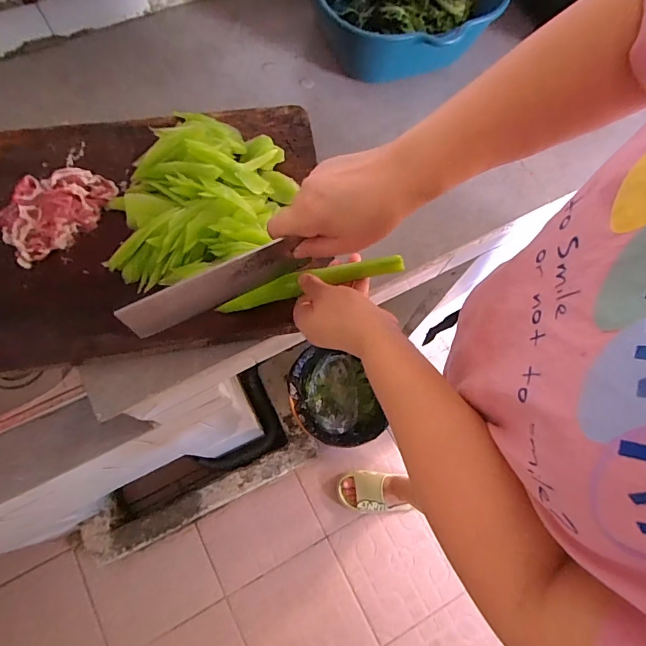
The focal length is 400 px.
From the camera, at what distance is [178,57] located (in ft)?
1.841

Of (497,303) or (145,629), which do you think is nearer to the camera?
(497,303)

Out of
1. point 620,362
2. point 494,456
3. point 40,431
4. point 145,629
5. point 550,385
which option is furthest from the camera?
point 145,629

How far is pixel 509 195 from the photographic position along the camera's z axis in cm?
51.2

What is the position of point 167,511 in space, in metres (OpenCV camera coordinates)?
(-0.371, 0.451, 0.950)

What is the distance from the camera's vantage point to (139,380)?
17.13 inches

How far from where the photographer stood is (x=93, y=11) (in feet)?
1.854

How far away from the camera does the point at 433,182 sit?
1.028 feet

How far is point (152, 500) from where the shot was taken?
106.8 cm

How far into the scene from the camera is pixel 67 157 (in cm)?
48.2

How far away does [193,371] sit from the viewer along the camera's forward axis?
0.438 m

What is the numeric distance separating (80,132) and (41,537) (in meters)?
0.851

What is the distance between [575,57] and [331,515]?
41.99 inches

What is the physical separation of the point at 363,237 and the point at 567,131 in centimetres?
17.0

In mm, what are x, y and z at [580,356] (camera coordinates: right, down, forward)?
(124, 16, 189)

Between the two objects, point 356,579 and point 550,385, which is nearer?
point 550,385

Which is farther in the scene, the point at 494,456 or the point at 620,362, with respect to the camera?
the point at 494,456

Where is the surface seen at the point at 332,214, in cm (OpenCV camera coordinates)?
(0.8, -8.5, 32.2)

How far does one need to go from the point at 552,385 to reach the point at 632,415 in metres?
0.042

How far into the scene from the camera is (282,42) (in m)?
0.589

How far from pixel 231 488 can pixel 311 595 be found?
350 millimetres

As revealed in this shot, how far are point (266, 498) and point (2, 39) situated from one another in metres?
1.030

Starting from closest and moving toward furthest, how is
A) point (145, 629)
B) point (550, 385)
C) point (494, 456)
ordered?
point (550, 385), point (494, 456), point (145, 629)
